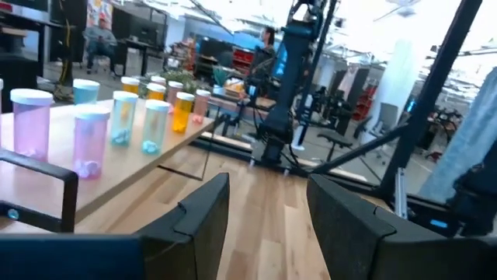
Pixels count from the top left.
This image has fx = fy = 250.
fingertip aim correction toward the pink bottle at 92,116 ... 0.137 metres to the left; 0.006 metres up
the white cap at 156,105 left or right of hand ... left
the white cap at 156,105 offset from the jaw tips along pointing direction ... 0.184 metres
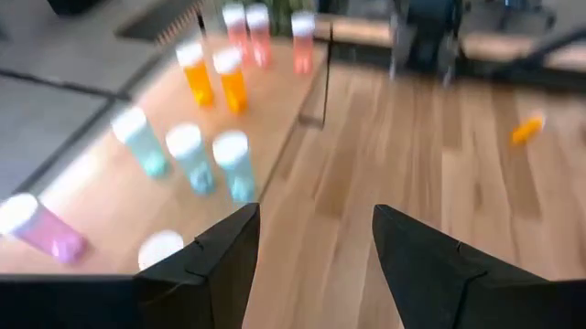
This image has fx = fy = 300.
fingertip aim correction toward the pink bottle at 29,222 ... 0.183 metres to the left; 0.044 metres down
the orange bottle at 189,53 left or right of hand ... left
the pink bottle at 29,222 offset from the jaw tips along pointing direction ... 0.070 metres
